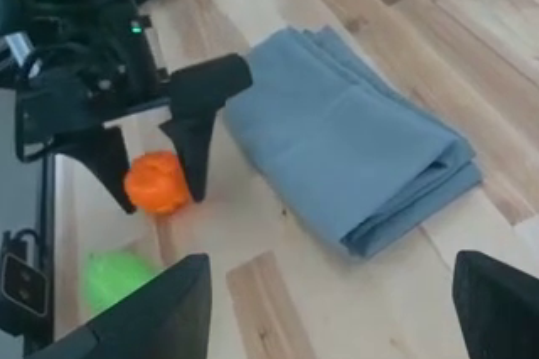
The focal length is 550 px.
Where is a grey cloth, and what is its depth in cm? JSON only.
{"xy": [364, 164], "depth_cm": 36.1}
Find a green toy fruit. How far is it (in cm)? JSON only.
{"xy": [117, 268], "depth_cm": 36.8}
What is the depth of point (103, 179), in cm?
43.7
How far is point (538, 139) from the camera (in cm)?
35.3
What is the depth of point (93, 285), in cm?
36.6
